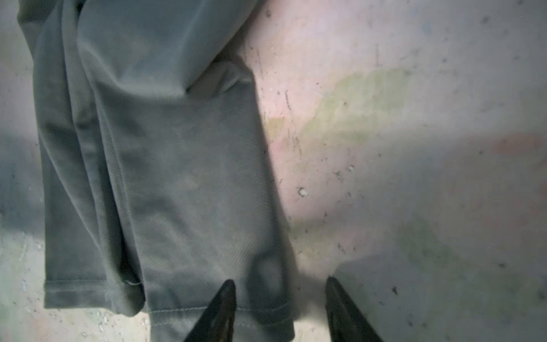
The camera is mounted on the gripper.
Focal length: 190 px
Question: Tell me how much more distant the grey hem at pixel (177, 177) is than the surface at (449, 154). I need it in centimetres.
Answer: Just about 3.4 cm.

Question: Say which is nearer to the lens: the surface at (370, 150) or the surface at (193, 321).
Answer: The surface at (370, 150) is closest.

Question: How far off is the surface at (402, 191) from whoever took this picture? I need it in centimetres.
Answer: That's 8.4 cm.

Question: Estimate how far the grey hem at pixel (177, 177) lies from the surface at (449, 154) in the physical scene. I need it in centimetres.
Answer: Around 13.3 cm.

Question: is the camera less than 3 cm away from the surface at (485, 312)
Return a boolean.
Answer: false

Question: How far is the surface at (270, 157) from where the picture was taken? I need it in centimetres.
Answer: Roughly 10.3 cm.

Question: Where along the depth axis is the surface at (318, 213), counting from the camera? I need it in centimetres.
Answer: 9.7 cm or so.

